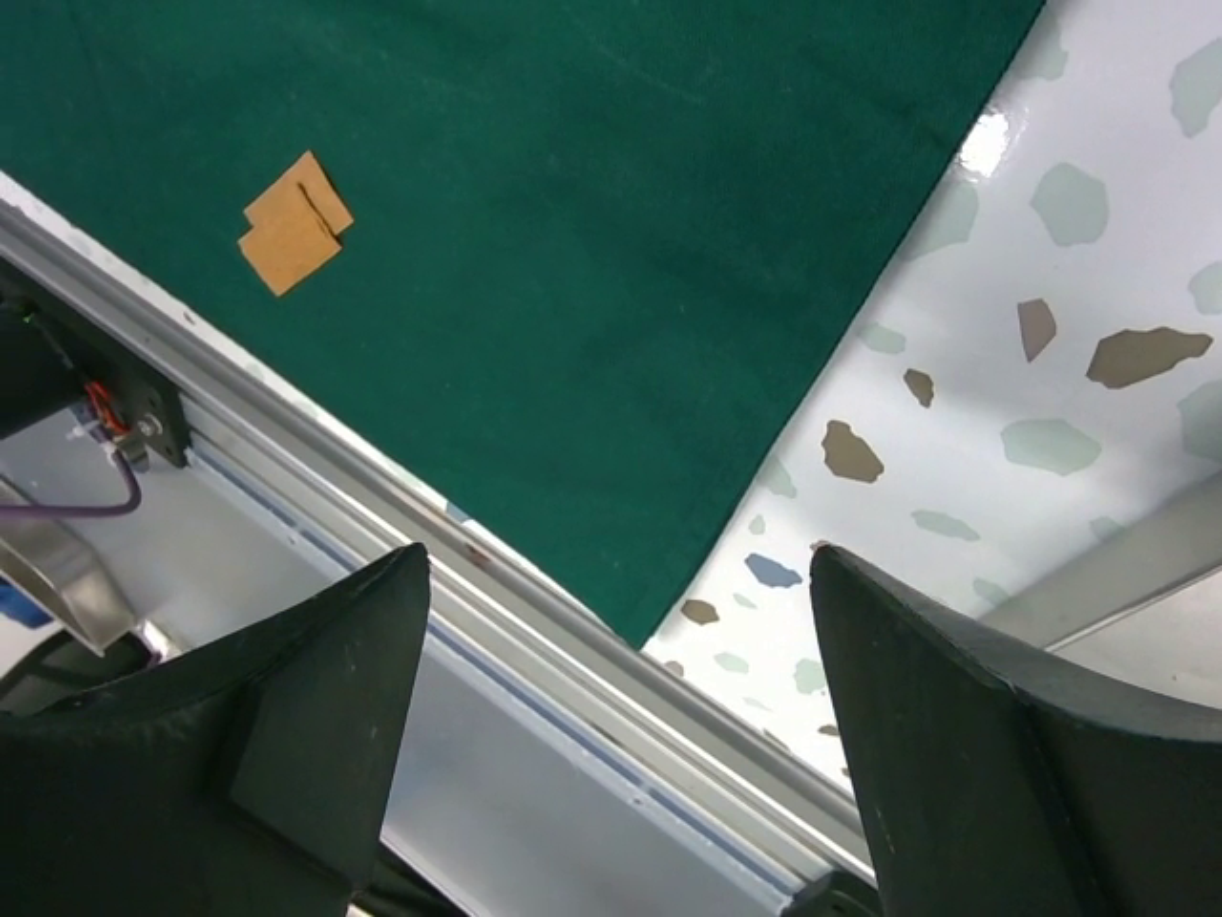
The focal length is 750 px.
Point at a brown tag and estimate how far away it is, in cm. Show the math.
Position in the image: (291, 243)
Edges: (258, 202), (310, 272)
Span in the image = sqrt((310 - 258)^2 + (272 - 202)^2) = 87 px
Physical span ≈ 3.0 cm
Distance = focal length * physical span / span in the image = 750 * 3.0 / 87 = 25.9 cm
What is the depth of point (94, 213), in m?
0.34
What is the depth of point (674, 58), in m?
0.16
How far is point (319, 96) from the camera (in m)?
0.22
